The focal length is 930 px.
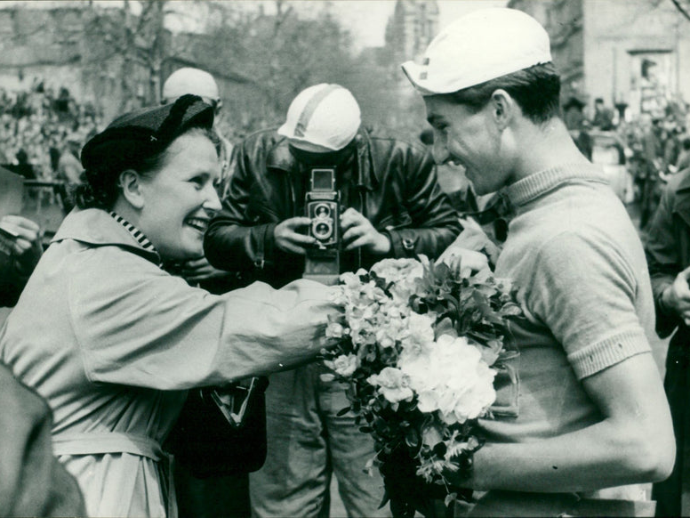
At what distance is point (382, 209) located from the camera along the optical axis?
14.6 ft

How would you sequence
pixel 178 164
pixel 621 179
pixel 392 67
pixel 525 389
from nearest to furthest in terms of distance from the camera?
pixel 525 389 < pixel 178 164 < pixel 392 67 < pixel 621 179

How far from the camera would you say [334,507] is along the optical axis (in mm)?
5578

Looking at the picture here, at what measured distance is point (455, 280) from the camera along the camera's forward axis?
7.14 feet

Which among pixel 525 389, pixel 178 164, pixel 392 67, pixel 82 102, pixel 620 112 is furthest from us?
pixel 620 112

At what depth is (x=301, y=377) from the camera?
4.29 m

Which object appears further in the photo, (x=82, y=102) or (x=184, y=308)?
(x=82, y=102)

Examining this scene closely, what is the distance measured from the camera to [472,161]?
7.88ft

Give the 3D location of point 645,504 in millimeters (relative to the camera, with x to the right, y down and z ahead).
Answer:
(706, 576, 2178)

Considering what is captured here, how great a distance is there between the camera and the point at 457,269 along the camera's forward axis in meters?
2.19

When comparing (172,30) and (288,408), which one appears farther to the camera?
(172,30)

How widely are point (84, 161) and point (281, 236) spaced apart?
1.39m

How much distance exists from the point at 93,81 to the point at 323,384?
9.14 m

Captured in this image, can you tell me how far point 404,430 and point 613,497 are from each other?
61 cm

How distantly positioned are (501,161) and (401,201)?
2.16 metres

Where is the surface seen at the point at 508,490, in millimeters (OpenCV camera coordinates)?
(395, 561, 2243)

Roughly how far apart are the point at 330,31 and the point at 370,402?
4.26 meters

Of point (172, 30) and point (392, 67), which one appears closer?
point (392, 67)

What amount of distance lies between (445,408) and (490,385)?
12 centimetres

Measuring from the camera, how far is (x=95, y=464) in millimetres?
2523

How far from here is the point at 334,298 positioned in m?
2.37

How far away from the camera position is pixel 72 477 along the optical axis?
76.1 inches

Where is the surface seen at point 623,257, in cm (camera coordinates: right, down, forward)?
(62, 0, 206)
